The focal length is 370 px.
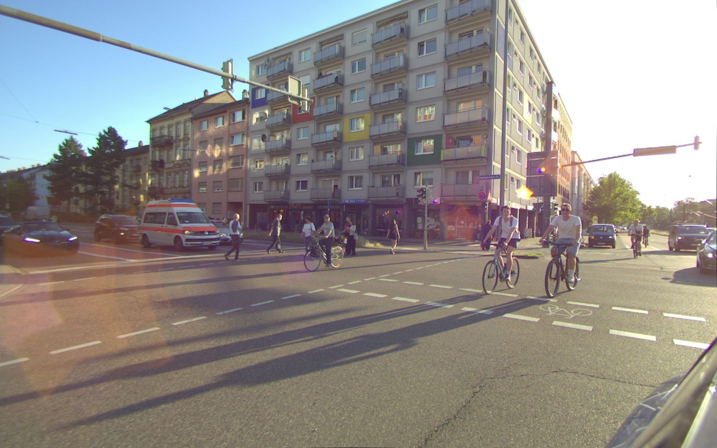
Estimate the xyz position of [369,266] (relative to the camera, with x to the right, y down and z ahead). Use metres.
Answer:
(0.51, 1.42, 11.84)

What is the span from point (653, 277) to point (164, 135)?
211 feet

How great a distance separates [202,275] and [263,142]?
37.3 m

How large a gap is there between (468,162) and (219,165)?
34632 mm

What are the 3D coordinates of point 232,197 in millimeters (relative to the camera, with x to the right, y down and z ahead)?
(-15708, -2829, 48167)

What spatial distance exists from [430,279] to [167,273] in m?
7.23

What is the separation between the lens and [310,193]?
40213 millimetres

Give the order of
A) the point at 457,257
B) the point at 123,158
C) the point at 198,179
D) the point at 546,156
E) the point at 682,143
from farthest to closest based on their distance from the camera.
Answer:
the point at 123,158
the point at 198,179
the point at 546,156
the point at 682,143
the point at 457,257

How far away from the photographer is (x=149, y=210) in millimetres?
19397

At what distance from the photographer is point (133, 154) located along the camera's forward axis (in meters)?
65.8

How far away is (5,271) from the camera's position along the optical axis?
1047 centimetres

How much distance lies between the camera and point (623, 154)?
78.2 ft

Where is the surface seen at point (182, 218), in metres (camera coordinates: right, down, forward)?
(-8.74, -0.08, 18.91)

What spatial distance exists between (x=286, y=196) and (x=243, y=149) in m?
10.2

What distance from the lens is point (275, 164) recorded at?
139 feet

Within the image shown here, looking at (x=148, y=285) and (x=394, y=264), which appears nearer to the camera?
(x=148, y=285)

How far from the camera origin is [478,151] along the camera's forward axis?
28.5 metres

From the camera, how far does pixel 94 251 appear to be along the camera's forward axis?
666 inches

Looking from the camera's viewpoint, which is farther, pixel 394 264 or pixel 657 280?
pixel 394 264

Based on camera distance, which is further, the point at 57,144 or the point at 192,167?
the point at 57,144

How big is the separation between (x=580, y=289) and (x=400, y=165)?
85.5 ft

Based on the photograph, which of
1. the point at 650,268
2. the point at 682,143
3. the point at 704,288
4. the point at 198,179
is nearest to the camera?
the point at 704,288

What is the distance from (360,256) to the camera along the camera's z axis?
48.5 feet
